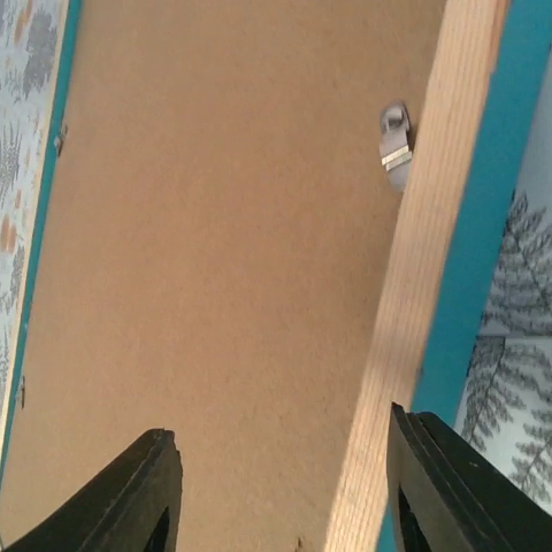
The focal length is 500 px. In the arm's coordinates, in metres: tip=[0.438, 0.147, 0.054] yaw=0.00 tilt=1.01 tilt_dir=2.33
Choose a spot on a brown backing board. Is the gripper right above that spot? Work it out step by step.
Brown backing board: at (223, 206)
Going straight down, the gripper lands at: (384, 443)
Error right in the image: about -0.067 m
Error up in the image: about 0.079 m
Image right, in the arm's axes = (cos(yaw), sin(yaw)) = (cos(0.00), sin(0.00)) = (1.000, 0.000)
Image up, in the arm's axes = (-sin(yaw), cos(yaw)) = (0.000, 1.000)
Move = error right * image right + error up * image up = -0.067 * (1.000, 0.000) + 0.079 * (0.000, 1.000) = (-0.067, 0.079) m
New position = tip + move = (0.438, 0.147) + (-0.067, 0.079) = (0.371, 0.226) m
Length of the move = sqrt((-0.067)^2 + 0.079^2) = 0.104 m
Lined up (within 0.02 m)? 0.104 >= 0.02, so no
